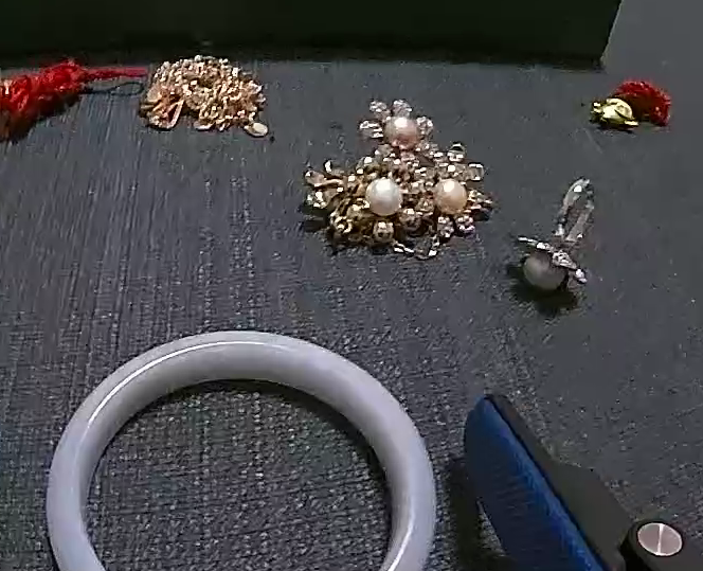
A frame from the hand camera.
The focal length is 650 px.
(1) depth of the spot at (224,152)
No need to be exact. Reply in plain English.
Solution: The camera's distance to the spot at (224,152) comes out to 18 centimeters.
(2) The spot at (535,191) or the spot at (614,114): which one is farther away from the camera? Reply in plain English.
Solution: In terms of distance to the camera, between the spot at (535,191) and the spot at (614,114) the larger belongs to the spot at (614,114).
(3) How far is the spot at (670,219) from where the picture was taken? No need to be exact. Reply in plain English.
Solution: From the viewpoint of this photo, the spot at (670,219) is 19 centimeters away.
